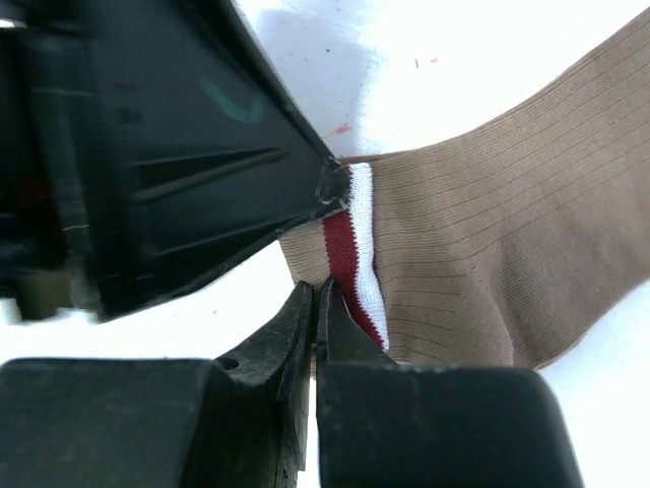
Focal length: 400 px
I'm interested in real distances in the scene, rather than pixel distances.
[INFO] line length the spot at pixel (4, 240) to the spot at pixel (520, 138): 148 mm
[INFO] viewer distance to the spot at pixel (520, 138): 141 mm
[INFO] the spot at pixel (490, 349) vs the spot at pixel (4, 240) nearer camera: the spot at pixel (4, 240)
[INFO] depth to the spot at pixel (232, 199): 99 mm
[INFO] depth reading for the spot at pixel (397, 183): 151 mm
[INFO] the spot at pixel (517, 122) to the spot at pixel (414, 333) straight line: 85 mm
